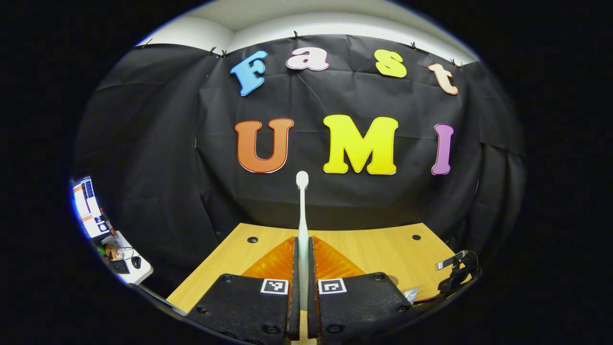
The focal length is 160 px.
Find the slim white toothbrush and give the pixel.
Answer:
(302, 210)

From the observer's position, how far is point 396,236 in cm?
61.4

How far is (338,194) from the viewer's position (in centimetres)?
67.9

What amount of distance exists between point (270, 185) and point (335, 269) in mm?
654

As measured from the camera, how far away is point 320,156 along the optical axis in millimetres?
676

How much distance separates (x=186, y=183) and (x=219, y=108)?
495 mm

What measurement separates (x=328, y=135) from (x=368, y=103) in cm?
26.4

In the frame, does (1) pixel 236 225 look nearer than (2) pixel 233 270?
No

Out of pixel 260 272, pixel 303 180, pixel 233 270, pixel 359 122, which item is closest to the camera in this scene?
pixel 260 272

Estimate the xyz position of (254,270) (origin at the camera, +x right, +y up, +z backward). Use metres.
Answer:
(-0.035, -0.074, -0.082)

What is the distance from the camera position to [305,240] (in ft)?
0.441

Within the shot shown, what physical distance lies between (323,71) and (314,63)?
78 mm

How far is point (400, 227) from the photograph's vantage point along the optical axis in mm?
683

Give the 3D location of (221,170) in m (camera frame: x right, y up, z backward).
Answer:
(-0.433, 0.029, -0.705)

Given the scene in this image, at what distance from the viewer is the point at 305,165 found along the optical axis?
68.9cm

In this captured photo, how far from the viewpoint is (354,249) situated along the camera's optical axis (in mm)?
565

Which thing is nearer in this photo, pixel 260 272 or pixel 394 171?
pixel 260 272

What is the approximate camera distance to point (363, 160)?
63.6 cm
